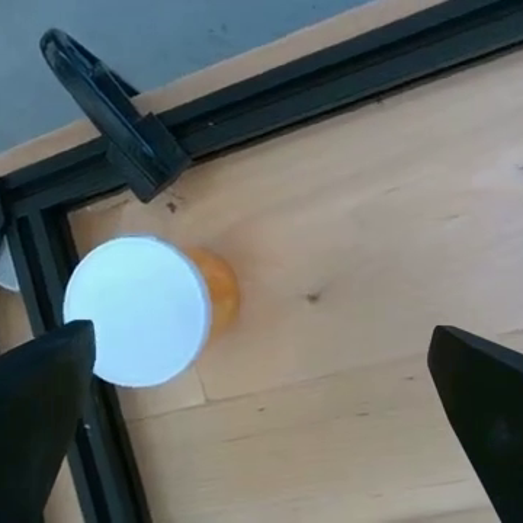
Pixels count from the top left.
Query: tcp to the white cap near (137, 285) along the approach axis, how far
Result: 3.3 cm more.
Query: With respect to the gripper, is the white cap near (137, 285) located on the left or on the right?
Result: Left!
